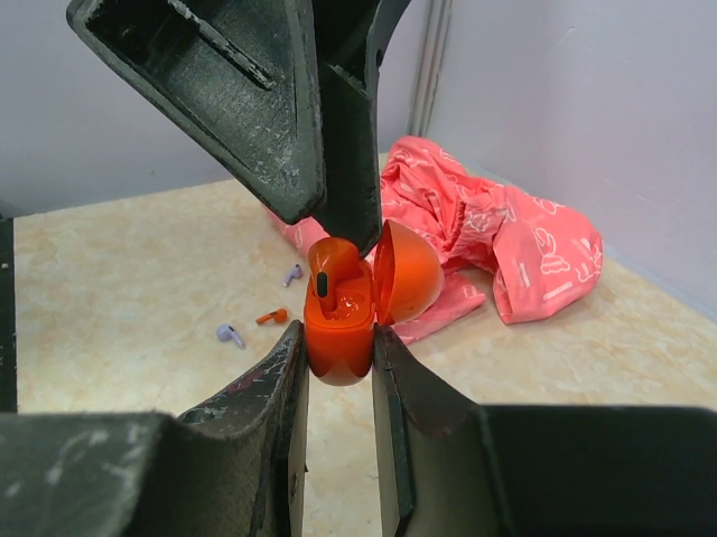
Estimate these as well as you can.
Looking at this photo, is the orange bud at (326, 273) or the spot at pixel (493, 256) farther from where the picture was taken?
A. the spot at pixel (493, 256)
B. the orange bud at (326, 273)
A
Which is the far one, the spot at pixel (584, 40) or the lid at (406, 273)?
A. the spot at pixel (584, 40)
B. the lid at (406, 273)
A
Can you tell how far the spot at pixel (602, 112) is from the camera?
A. 366 millimeters
B. 597 millimeters
B
Give me the depth of the spot at pixel (58, 116).
A. 595 millimeters
B. 1224 millimeters
C. 2521 millimeters
D. 289 millimeters
A
